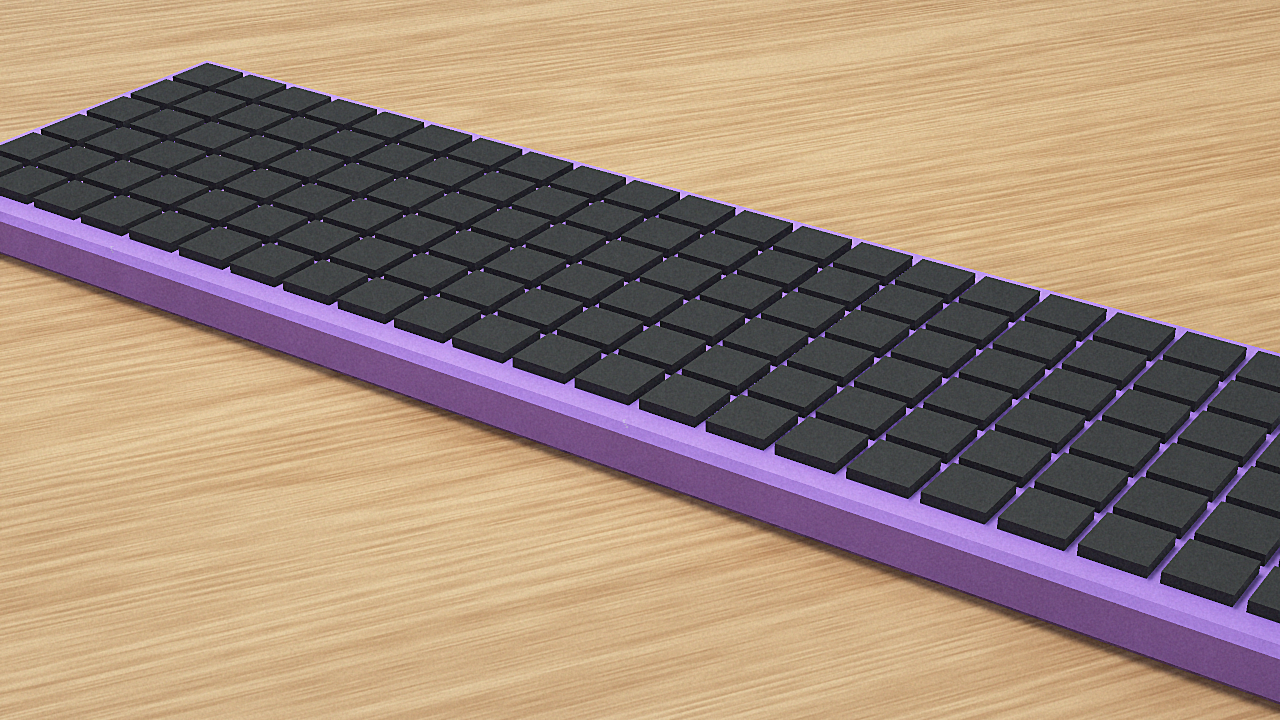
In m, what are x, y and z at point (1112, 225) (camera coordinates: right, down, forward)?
(0.143, -0.041, 0.671)

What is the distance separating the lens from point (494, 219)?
0.628 meters

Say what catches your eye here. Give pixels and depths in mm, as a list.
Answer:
- keyboard [699,350]: 561 mm

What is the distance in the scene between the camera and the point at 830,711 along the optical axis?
454mm

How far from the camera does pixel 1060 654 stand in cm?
47.2

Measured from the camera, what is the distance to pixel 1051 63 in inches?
31.39

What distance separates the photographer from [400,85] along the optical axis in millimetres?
769

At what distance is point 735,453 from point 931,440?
46 millimetres

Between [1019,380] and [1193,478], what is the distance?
0.057m

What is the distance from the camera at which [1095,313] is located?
0.579 metres

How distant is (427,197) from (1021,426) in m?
0.200

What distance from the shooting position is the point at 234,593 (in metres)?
0.489

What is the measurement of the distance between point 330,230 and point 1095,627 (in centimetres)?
25.2

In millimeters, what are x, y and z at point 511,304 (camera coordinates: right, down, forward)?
(-34, -14, 580)

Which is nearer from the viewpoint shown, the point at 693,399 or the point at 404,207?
the point at 693,399

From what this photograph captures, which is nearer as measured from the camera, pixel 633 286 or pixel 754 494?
pixel 754 494

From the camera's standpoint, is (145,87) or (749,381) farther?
(145,87)

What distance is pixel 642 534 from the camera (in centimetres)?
51.3
